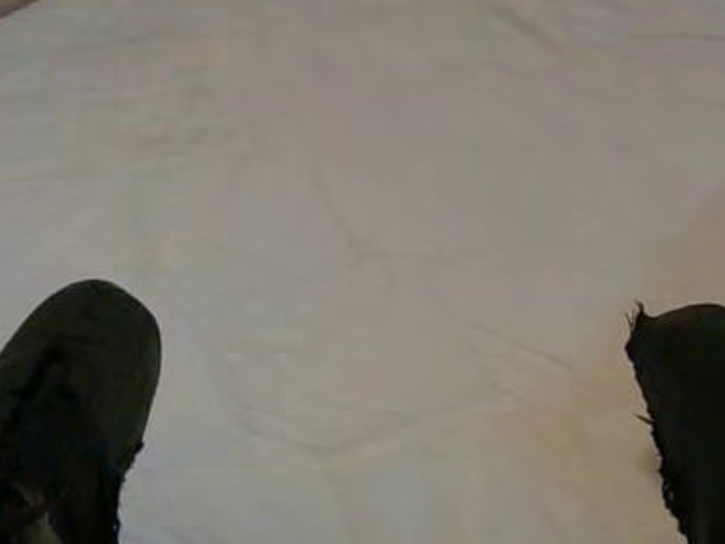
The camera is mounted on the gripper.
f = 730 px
The spot at <52, 456> and the spot at <690, 318>: distance (metres)? Number only.
0.078
Which is at a greater distance from the camera, the spot at <690, 318> or the spot at <571, 517>?
spot at <571, 517>
Quick check: how far is the spot at <571, 517> from the spot at <126, 386> (metres)? Number only.
0.243
The spot at <0, 442> nearer to the lens than the spot at <126, 386>? True or false?
True.
Is the camera more than 0.8 m away from the spot at <386, 377>? True or false?
False.
Along the viewing direction, how far away is the spot at <52, 456> (metres)? Number only.
0.068
What's the depth to the spot at <451, 394> (metres)? Number only.
0.330
how far away is the spot at <451, 394> from the spot at <386, 377>
Use metres. Number only.
0.030
